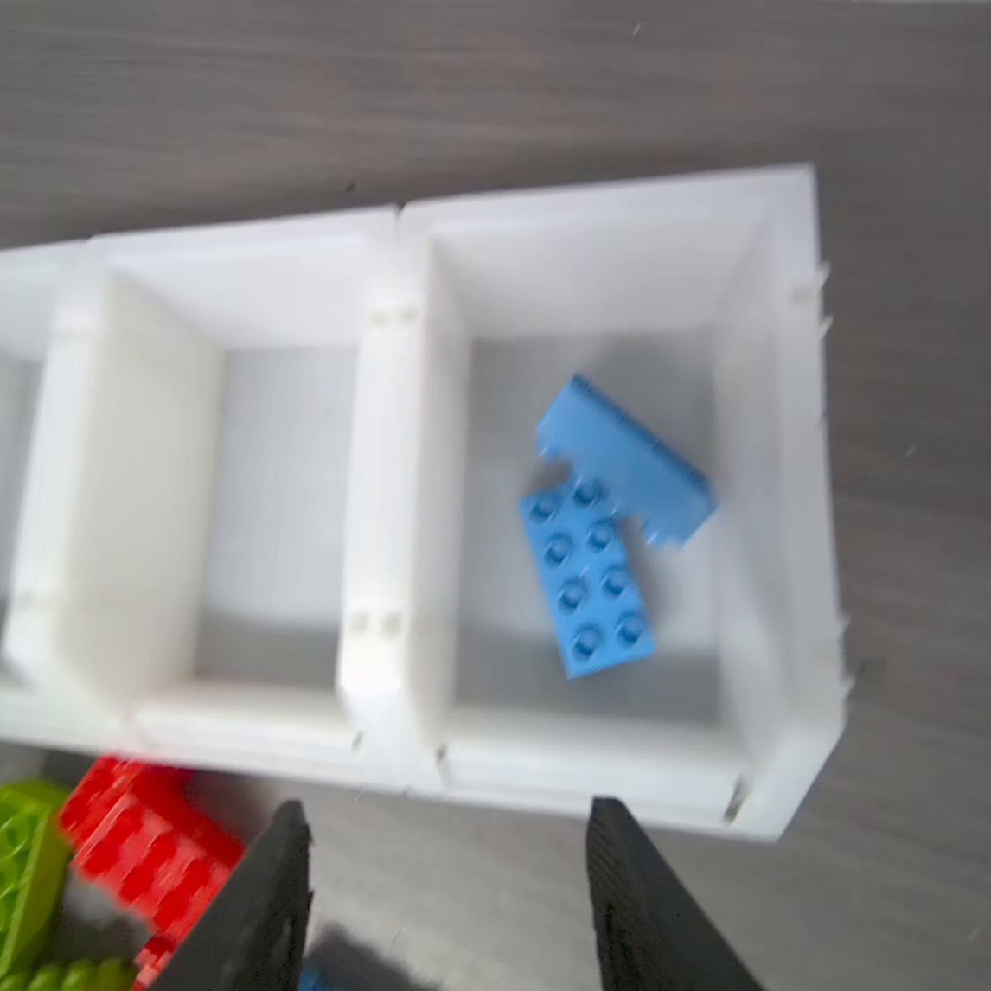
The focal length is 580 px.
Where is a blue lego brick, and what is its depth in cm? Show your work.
Position in the image: (658, 489)
Edge pixels: (550, 407), (698, 527)
Size in the image = √((698 - 550)² + (527 - 407)²) = 191 px
Real size ≈ 6.6 cm
Depth = focal length × real size / size in the image = 580 × 6.6 / 191 = 20.0 cm
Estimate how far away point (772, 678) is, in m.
0.158
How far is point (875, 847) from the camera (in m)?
0.199
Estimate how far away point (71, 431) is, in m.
0.199
